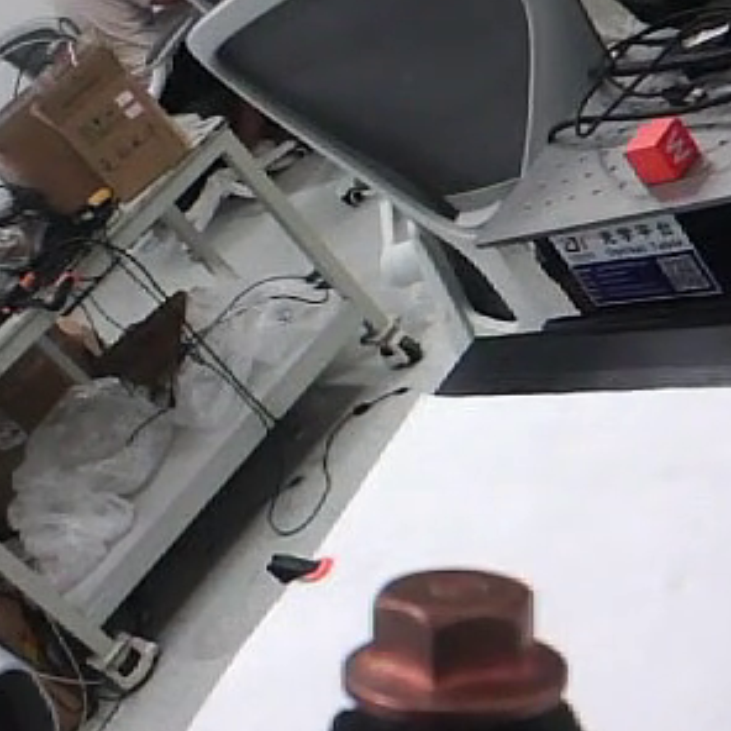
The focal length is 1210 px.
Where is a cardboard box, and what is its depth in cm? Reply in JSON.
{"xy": [92, 117], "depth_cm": 205.9}
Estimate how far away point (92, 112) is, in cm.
205.7
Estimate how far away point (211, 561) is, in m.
2.293
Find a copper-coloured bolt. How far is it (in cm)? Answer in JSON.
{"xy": [453, 653], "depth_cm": 10.0}
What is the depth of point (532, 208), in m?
0.876
